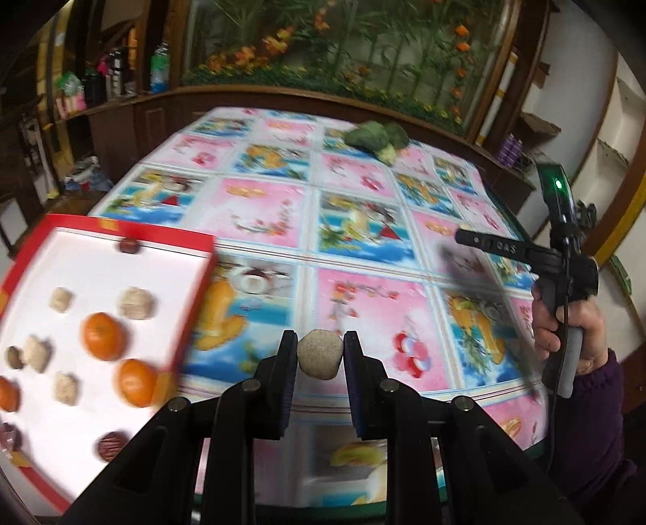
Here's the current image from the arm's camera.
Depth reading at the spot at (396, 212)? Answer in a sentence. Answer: The z-distance from the camera to the spot at (396, 212) is 356 millimeters.
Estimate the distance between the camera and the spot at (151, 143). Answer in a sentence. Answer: From the lens, the spot at (151, 143) is about 1075 millimeters away.
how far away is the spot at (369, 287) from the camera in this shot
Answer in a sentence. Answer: The depth at the spot at (369, 287) is 250 millimeters.
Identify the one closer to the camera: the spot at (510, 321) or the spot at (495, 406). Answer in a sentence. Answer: Between the spot at (510, 321) and the spot at (495, 406), the one closer to the camera is the spot at (495, 406).
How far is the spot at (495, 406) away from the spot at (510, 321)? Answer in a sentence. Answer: A string stretched from the spot at (495, 406) to the spot at (510, 321) would measure 136 millimeters.
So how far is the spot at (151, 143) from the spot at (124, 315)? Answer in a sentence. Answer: A string stretched from the spot at (151, 143) to the spot at (124, 315) would measure 1488 millimeters.
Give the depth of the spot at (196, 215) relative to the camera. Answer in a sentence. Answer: The camera's distance to the spot at (196, 215) comes out to 269 millimeters.
